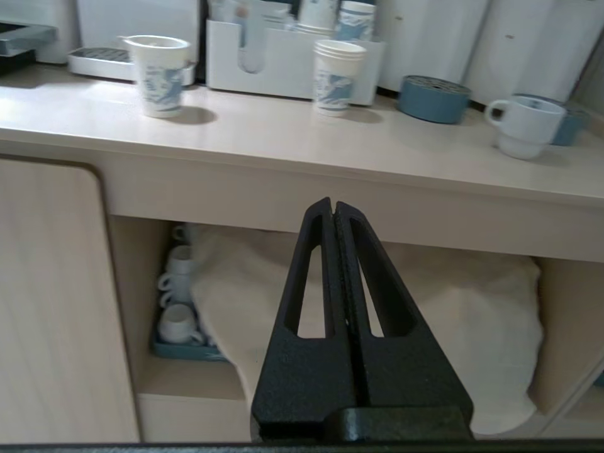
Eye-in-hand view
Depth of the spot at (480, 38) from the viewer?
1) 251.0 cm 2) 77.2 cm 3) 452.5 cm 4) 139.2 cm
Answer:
2) 77.2 cm
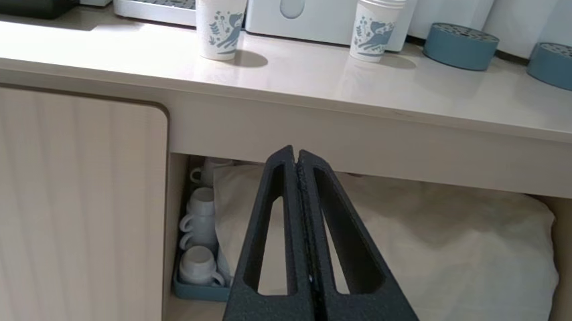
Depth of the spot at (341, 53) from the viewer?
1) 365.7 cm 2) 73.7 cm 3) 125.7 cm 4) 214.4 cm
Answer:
2) 73.7 cm
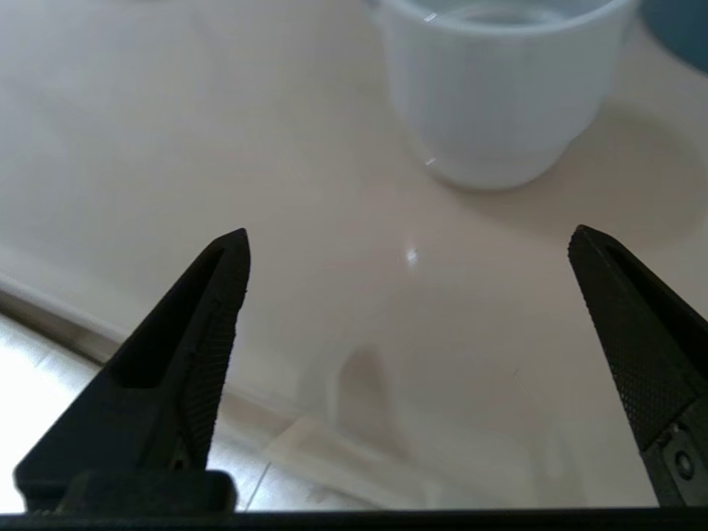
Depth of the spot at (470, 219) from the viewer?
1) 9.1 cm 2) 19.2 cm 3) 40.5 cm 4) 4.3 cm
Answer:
2) 19.2 cm
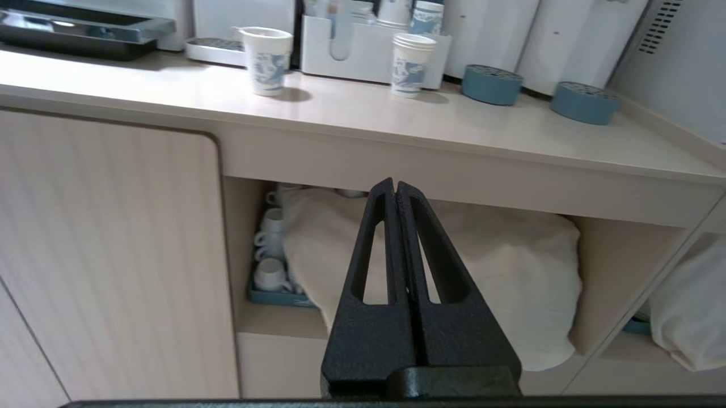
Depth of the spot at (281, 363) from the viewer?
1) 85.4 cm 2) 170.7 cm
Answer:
1) 85.4 cm
